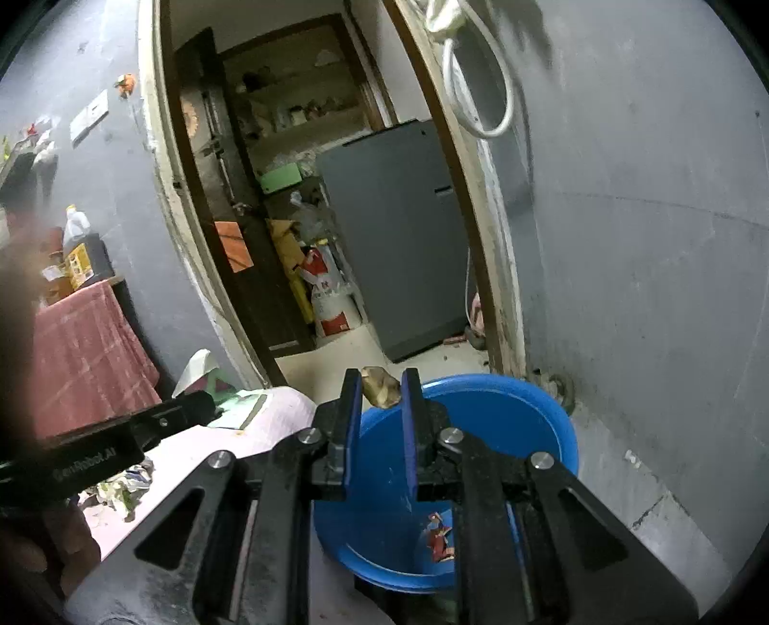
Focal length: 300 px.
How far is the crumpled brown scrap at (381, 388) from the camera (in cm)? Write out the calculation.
Real span ≈ 1.9 cm
Edges: (379, 366), (383, 409)
Apparent span = √((383 - 379)² + (409 - 366)²) = 43 px
Depth = focal length × real span / apparent span = 300 × 1.9 / 43 = 13.3 cm
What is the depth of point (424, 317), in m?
1.137
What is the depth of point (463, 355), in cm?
109.3
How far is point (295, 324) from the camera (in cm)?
152.0
